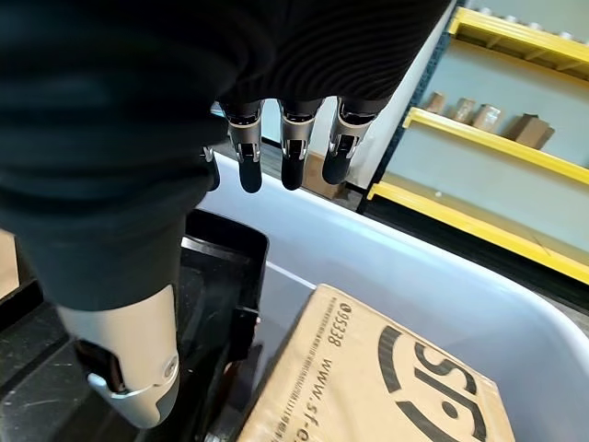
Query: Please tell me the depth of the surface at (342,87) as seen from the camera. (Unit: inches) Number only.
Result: 3.2
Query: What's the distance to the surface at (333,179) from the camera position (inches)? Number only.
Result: 7.2
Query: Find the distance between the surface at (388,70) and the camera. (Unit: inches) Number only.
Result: 3.1
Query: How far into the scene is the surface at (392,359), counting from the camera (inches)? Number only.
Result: 7.6
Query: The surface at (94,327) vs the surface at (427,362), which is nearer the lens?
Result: surface at (94,327)
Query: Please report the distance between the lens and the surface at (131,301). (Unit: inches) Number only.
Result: 2.5
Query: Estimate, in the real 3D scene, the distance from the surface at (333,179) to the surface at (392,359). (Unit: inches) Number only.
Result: 4.9
